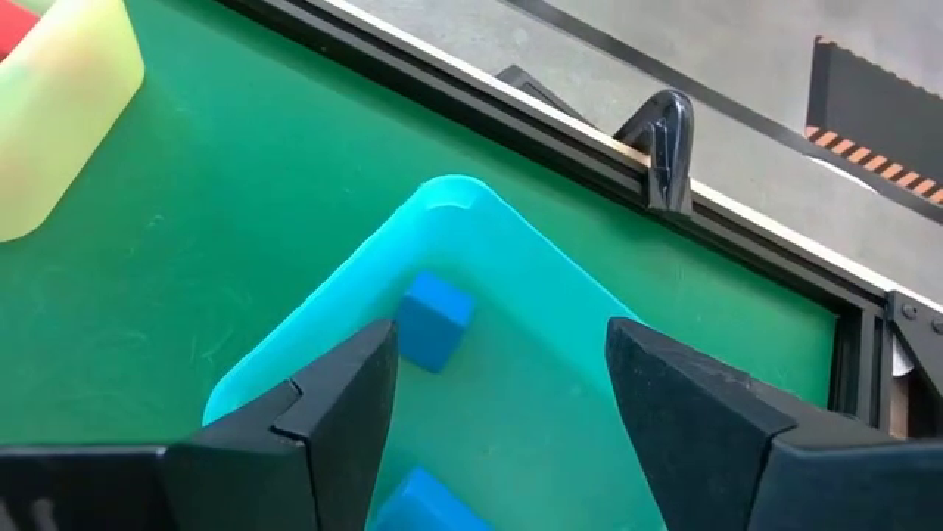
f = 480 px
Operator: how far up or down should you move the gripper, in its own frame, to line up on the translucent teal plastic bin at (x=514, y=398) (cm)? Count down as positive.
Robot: +8.3
